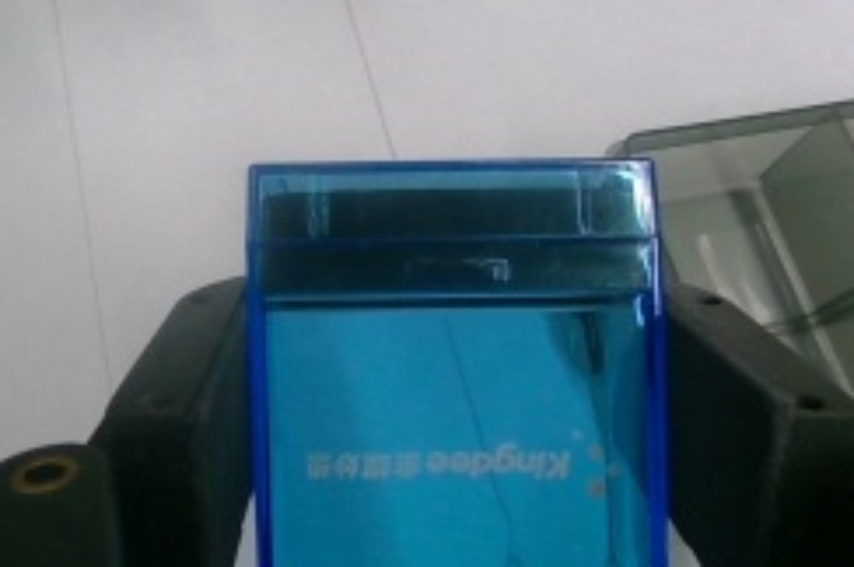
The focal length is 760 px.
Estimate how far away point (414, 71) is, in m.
0.242
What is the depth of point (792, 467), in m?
0.070
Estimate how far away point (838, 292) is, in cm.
21.2
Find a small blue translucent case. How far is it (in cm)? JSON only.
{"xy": [456, 355], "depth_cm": 8.0}
